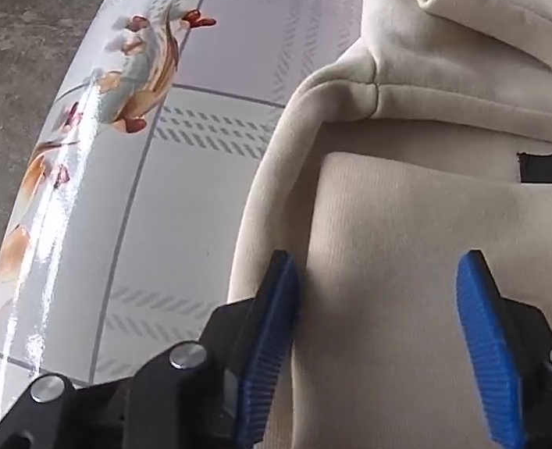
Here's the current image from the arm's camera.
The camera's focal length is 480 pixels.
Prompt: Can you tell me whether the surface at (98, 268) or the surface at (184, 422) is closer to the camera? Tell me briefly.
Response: The surface at (184, 422) is closer to the camera.

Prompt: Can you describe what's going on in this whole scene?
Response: A black gripper with blue ridged finger pads is held over a folded beige piece of clothing. The clothing lies on a shiny, light-coloured surface with a plaid pattern and orange and red floral decorations along its curved edge. A plain grey surface shows in the upper left corner.

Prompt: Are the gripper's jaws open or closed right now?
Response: The gripper is open, with a wide gap between its two fingers.

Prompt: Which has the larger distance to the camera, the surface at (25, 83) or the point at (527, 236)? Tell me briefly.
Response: The surface at (25, 83) is deeper.

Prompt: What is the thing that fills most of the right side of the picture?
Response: A folded beige garment

